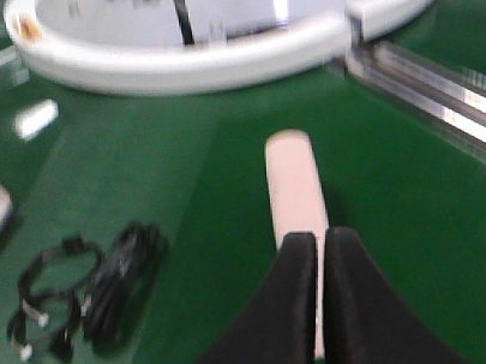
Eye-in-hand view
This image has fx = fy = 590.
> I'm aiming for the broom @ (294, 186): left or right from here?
left
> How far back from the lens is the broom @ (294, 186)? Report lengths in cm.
43 cm
